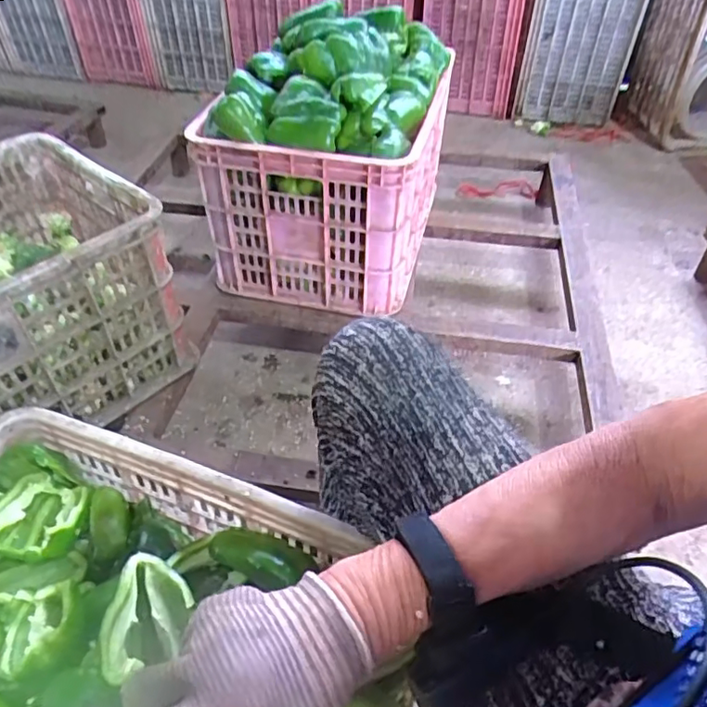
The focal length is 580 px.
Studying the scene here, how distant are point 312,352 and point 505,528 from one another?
2.558ft

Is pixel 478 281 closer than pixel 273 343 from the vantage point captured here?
No

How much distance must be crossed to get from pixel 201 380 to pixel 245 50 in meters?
1.159

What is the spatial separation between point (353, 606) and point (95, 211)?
2.491 ft

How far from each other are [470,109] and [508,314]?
39.91 inches

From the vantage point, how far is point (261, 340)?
42.80 inches

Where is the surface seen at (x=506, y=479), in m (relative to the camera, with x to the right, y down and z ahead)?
(0.095, 0.079, 0.361)

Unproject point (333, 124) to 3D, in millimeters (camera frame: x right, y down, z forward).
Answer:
(-27, -309, 788)

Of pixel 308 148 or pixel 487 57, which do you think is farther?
pixel 487 57

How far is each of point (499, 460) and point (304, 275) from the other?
2.091 ft

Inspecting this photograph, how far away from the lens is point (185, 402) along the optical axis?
39.35 inches

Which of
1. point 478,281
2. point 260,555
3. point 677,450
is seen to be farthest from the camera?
point 478,281

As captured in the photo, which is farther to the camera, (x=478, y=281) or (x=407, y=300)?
(x=478, y=281)

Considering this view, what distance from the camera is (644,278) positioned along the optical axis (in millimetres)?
1288

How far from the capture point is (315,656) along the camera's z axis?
0.951 feet

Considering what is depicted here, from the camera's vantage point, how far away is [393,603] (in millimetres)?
313

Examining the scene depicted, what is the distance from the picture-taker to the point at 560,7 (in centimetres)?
181.0

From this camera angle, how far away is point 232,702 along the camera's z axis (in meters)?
0.256

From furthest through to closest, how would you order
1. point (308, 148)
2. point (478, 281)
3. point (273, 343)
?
point (478, 281)
point (273, 343)
point (308, 148)

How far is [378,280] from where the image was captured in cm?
94.0

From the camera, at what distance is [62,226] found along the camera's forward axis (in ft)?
3.049

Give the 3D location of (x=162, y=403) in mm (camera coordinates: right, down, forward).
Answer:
(-286, 75, 858)

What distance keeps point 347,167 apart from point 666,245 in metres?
0.992
